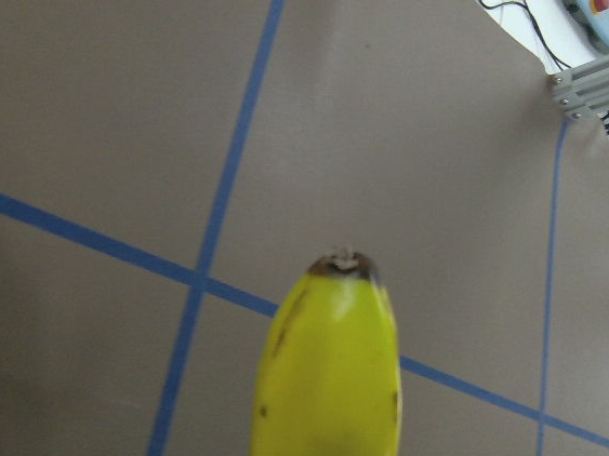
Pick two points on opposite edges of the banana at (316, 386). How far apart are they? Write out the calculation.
Physical size: about 3.4 cm
Opposite edges: (257, 380), (400, 396)
Apparent size = sqrt((400 - 257)^2 + (396 - 380)^2) = 144 px
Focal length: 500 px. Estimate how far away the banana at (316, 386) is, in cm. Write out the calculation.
Depth = focal length * physical size / apparent size = 500 * 3.4 / 144 = 11.8 cm
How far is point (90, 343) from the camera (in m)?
0.275
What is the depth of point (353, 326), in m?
0.115
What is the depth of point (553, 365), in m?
0.533
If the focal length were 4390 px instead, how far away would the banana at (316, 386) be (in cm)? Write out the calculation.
Depth = focal length * physical size / apparent size = 4390 * 3.4 / 144 = 103.7 cm
